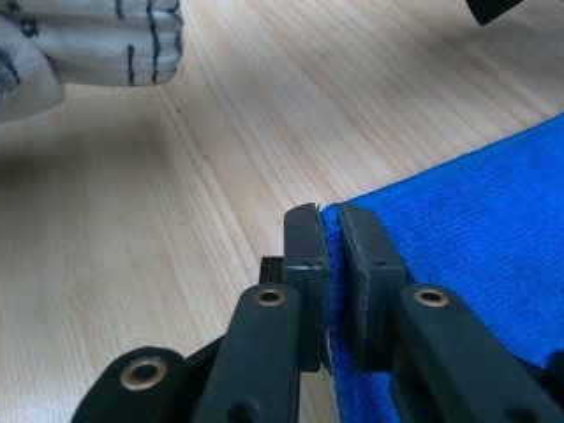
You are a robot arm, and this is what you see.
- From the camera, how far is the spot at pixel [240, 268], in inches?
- The spot at pixel [240, 268] sits about 5.6 in away.
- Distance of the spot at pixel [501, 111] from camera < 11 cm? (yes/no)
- No
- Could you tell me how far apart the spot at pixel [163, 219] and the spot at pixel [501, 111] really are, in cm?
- They're about 15.8 cm apart.
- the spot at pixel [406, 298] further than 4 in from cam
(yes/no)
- No
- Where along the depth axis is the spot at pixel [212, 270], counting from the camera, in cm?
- Estimated at 14.3 cm.
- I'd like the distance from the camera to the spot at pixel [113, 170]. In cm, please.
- Looks like 17.2 cm.
